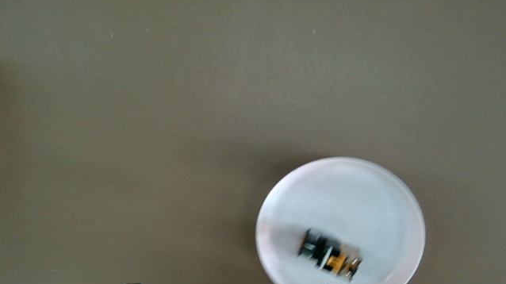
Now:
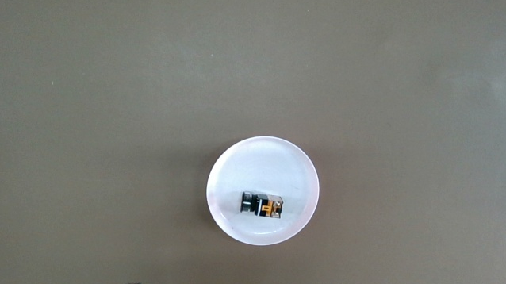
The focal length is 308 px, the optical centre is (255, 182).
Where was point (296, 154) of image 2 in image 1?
[400, 196]
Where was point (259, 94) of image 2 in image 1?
[368, 99]
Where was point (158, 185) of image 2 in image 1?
[201, 188]
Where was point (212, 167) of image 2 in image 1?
[276, 185]
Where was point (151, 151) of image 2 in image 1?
[203, 144]
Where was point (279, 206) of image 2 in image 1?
[354, 265]
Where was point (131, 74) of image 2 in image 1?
[203, 39]
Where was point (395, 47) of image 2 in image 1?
out of view
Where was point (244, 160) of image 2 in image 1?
[321, 186]
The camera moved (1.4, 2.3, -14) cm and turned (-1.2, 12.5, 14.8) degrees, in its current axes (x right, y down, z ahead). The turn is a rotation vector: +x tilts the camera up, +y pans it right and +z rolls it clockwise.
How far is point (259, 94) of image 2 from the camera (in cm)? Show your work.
Match in image 1: (368, 99)
Lens distortion: small
Without the rotation = (368, 99) rotated by (1.2, -12.5, -14.8) degrees = (273, 79)
Shift in y = 79 − 94 = -15 px
Pixels from centre = 79 − 182 = -103 px
Depth = (focal length × move down − pixels from centre × move ahead) ÷ shift = (308 × 2.3 − (-103) × (-14)) ÷ (-15) = (708.4 − 1442) ÷ (-15) = -733.6 ÷ (-15) = 48.9 cm
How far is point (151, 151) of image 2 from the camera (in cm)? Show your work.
Match in image 1: (203, 144)
Lens distortion: small
Without the rotation = (203, 144) rotated by (1.2, -12.5, -14.8) degrees = (121, 159)
Shift in x = 121 − 151 = -30 px
Pixels from centre = 121 − 255 = -134 px
Depth = (focal length × move right − pixels from centre × move ahead) ÷ shift = (308 × 1.4 − (-134) × (-14)) ÷ (-30) = (431.2 − 1876) ÷ (-30) = -1444.8 ÷ (-30) = 48.2 cm
